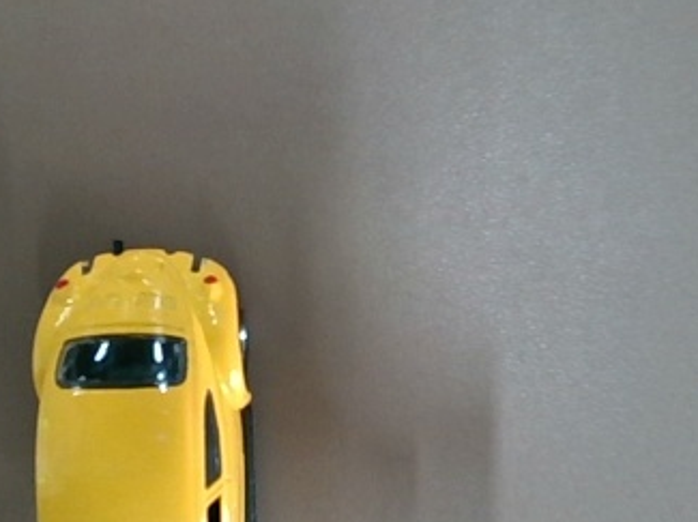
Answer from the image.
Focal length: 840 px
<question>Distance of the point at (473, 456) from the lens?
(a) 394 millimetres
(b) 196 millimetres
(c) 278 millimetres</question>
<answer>b</answer>
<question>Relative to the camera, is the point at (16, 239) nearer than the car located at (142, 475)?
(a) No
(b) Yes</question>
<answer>a</answer>
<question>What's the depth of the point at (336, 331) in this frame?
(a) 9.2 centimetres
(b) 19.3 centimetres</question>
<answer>b</answer>
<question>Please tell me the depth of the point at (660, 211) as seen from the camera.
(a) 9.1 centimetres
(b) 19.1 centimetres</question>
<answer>b</answer>
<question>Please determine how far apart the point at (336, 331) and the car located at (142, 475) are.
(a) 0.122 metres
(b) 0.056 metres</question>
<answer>b</answer>
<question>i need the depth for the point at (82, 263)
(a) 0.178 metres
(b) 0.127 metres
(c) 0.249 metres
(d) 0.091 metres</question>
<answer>a</answer>
